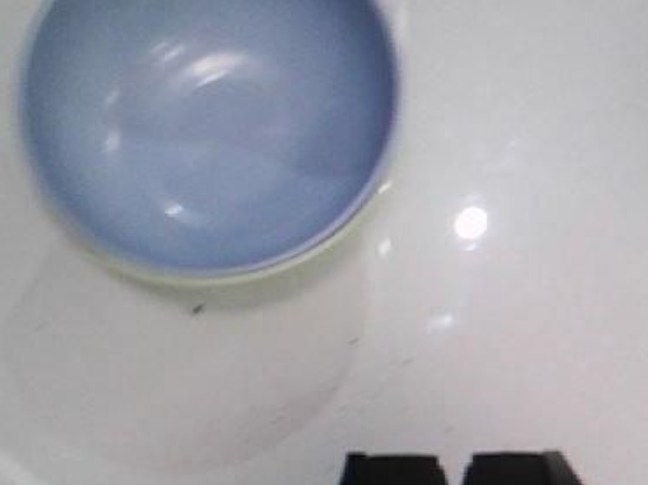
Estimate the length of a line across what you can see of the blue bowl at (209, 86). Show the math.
Real size: about 13.1 cm
Edge pixels: (21, 96), (396, 96)
Apparent size = 396 - 21 = 375 px
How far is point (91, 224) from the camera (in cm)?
30.4
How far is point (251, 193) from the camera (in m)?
0.360
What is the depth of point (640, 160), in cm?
40.8
